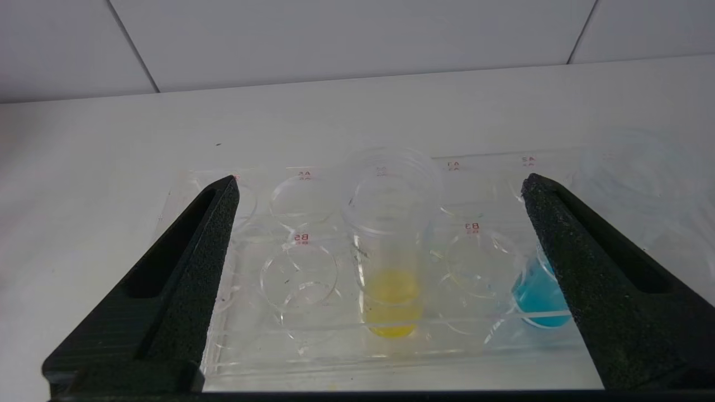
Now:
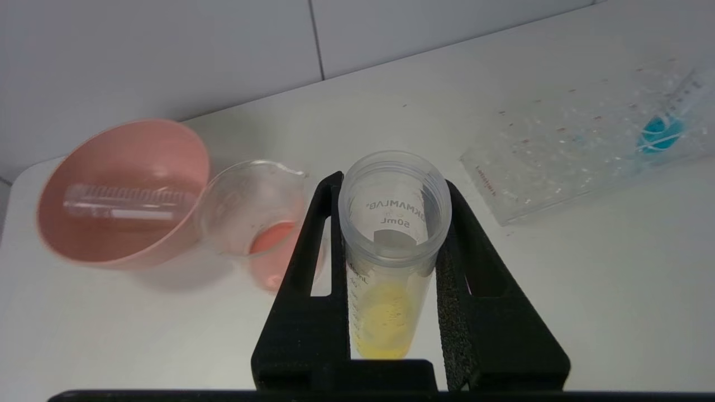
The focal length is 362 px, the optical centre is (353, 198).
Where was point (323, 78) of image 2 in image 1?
[155, 90]
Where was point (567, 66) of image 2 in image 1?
[480, 140]
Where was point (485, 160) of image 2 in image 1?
[263, 254]
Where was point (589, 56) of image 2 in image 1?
[521, 134]
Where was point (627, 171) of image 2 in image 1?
[490, 343]
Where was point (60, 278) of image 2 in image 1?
out of view
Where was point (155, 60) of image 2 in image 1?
out of view
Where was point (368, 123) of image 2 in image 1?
[157, 157]
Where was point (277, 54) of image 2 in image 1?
[71, 42]
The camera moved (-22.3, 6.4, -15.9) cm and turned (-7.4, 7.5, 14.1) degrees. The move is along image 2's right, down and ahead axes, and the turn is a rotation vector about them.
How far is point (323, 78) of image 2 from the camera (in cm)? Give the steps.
Match in image 1: (155, 90)
Lens distortion: small
With the camera's turn undone = (155, 90) rotated by (7.4, -7.5, -14.1) degrees = (48, 90)
Parallax in x = 48 - 323 = -275 px
Pixels from centre = 48 - 353 = -305 px
Depth = (focal length * move right - pixels from centre * move ahead) / parallax = (362 * (-22.3) - (-305) * (-15.9)) / (-275) = (-8072.6 - 4849.5) / (-275) = -12922.1 / (-275) = 47.0 cm
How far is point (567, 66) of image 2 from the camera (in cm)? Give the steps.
Match in image 1: (480, 140)
Lens distortion: small
With the camera's turn undone = (480, 140) rotated by (7.4, -7.5, -14.1) degrees = (409, 70)
Parallax in x = 409 - 567 = -158 px
Pixels from centre = 409 - 353 = 56 px
Depth = (focal length * move right - pixels from centre * move ahead) / parallax = (362 * (-22.3) - 56 * (-15.9)) / (-158) = (-8072.6 - (-890.4)) / (-158) = -7182.2 / (-158) = 45.5 cm
